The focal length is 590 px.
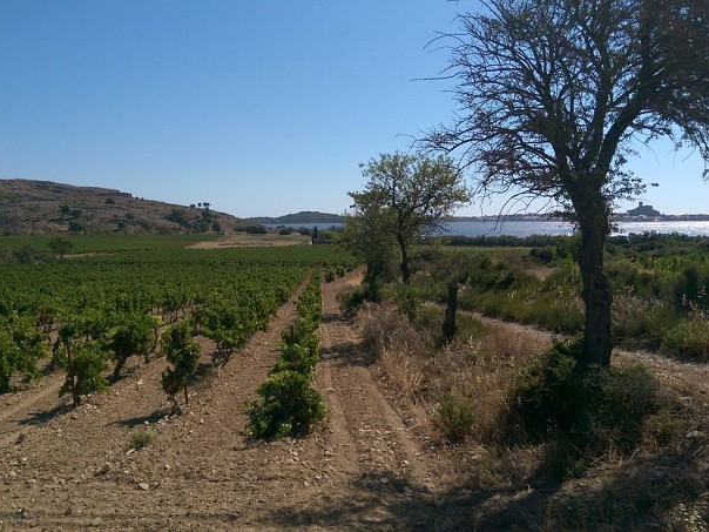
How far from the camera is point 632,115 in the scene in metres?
7.45

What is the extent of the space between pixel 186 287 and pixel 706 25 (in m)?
26.9

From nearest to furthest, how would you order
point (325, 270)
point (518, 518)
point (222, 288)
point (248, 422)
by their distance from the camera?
point (518, 518)
point (248, 422)
point (222, 288)
point (325, 270)

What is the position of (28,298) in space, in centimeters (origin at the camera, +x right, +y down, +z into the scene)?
(-1307, 132, 2331)

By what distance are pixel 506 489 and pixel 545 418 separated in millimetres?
1581

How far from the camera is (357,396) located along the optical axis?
11292mm

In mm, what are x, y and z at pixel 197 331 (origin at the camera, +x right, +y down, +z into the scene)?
(-5442, 2281, 20392)

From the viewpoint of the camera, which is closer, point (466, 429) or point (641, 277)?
point (466, 429)

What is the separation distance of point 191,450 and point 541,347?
6.96 meters

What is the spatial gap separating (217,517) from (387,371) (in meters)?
7.13

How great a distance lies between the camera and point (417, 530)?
5.48 meters

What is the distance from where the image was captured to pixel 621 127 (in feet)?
24.5

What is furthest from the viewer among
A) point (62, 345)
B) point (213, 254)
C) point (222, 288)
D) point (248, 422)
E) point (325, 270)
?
point (213, 254)

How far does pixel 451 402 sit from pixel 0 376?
31.7 feet

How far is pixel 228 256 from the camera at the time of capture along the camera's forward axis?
7330 cm

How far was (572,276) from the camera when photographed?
69.3 ft

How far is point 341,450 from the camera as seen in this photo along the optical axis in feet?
26.5

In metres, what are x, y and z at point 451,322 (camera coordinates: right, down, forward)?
(2.32, 1.36, 14.41)

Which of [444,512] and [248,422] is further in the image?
[248,422]

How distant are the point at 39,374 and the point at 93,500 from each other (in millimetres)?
7907

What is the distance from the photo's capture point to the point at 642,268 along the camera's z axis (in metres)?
22.1

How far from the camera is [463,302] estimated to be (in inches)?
929

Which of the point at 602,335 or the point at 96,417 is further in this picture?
the point at 96,417
